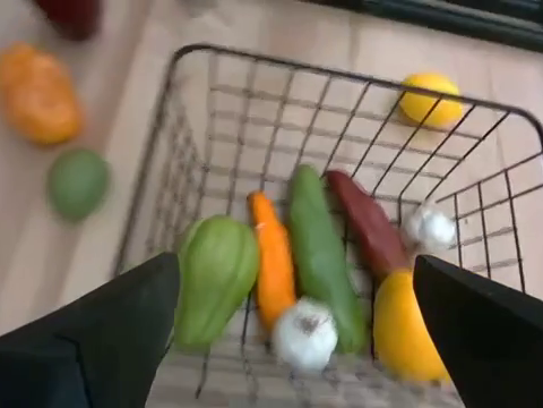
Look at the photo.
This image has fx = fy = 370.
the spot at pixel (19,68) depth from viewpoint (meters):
0.30
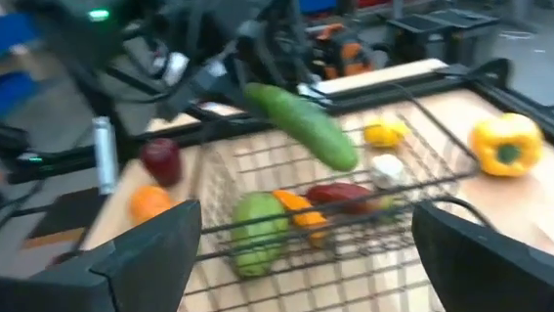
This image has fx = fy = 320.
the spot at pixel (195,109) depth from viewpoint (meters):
0.64
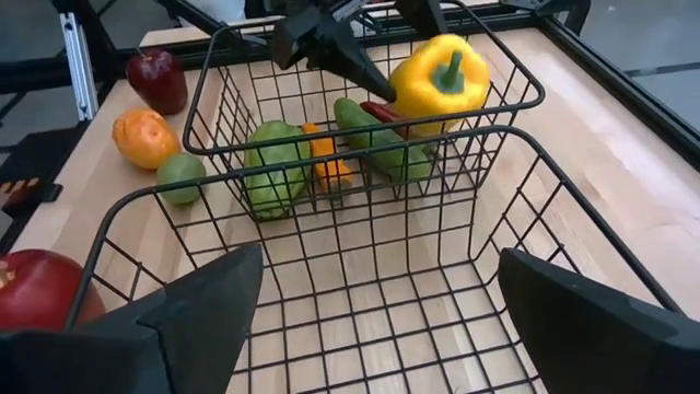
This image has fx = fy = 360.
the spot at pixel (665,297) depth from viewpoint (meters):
0.16
